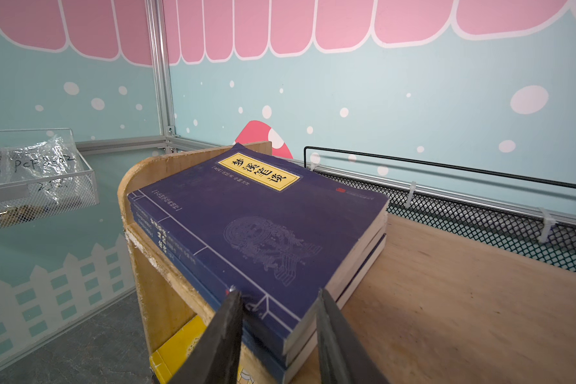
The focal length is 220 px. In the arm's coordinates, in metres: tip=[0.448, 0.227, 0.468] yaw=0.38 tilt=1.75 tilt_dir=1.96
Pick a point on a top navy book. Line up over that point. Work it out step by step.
Top navy book: pixel (266, 225)
Where the gripper would land: (276, 307)
Offset right in the image ~ -0.008 m
Offset up in the image ~ 0.054 m
Image right, in the arm's axes = (cos(yaw), sin(yaw)) = (cos(0.38), sin(0.38)) = (0.929, 0.371)
Image up, in the arm's axes = (-sin(yaw), cos(yaw)) = (-0.371, 0.929)
Move = offset right * image right + offset up * image up = -0.008 * (0.929, 0.371) + 0.054 * (-0.371, 0.929) = (-0.027, 0.047) m
Goal = tip + move = (0.448, 0.227) + (-0.027, 0.047) = (0.421, 0.274) m
Length of the move = sqrt((-0.027)**2 + 0.047**2) = 0.054 m
Lined up before the move (within 0.02 m)? 0.054 >= 0.02, so no
